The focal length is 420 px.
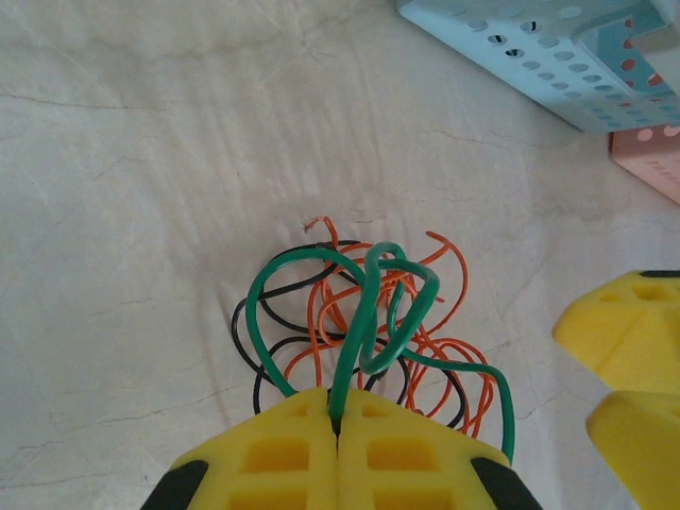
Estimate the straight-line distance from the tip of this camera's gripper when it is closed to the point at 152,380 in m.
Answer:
0.06

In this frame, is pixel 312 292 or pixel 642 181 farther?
pixel 642 181

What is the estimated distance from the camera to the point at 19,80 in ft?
0.34

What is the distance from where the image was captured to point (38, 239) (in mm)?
108

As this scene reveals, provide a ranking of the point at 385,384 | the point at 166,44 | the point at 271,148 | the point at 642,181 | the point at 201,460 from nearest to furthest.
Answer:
the point at 201,460, the point at 166,44, the point at 271,148, the point at 385,384, the point at 642,181

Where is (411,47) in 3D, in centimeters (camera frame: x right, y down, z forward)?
(3.5, -9.4, 18.6)

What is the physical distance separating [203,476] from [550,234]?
0.26 m

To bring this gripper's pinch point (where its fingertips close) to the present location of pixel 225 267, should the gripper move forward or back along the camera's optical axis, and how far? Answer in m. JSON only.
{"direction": "forward", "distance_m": 0.045}

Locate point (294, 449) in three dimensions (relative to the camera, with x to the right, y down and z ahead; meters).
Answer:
(-0.007, 0.033, 0.072)

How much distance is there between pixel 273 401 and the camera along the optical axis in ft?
0.49

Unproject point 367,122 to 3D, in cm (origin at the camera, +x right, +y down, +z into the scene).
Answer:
(1.4, -5.5, 17.2)

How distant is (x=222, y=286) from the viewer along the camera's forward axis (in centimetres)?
13.7

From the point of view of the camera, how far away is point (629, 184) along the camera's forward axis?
337 millimetres

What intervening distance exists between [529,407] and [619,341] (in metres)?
0.14

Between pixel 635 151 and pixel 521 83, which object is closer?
pixel 521 83

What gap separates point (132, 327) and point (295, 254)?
5.5cm

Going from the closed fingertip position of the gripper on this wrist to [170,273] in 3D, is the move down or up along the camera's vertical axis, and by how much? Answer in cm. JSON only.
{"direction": "up", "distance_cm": 3.0}

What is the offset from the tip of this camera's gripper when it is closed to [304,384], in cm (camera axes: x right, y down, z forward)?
(-1.2, 1.3, 6.4)

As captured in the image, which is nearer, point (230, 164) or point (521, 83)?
point (230, 164)

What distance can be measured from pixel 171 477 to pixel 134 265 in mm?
76

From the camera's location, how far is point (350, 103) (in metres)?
0.17

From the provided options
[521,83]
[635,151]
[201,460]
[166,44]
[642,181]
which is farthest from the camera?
[642,181]

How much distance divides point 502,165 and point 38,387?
0.740 ft

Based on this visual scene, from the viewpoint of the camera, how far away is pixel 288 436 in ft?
0.23

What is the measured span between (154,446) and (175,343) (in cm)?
3.2

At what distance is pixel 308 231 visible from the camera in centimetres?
15.6

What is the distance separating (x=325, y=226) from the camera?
161 millimetres
